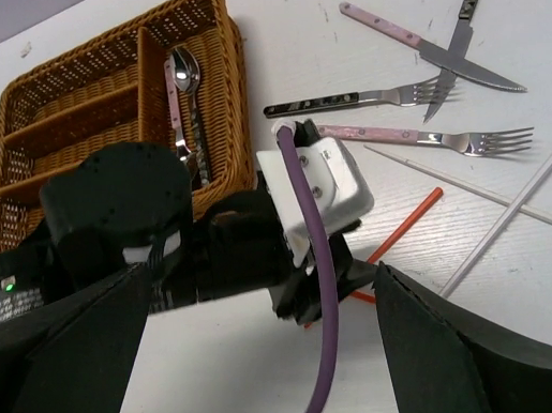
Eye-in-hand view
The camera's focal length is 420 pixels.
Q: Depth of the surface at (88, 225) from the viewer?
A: 18.4 cm
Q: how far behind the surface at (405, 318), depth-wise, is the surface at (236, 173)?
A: 31.9 cm
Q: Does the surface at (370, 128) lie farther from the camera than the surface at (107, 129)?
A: No
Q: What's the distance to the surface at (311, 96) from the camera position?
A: 49.3 cm
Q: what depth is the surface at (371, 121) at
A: 45.3 cm
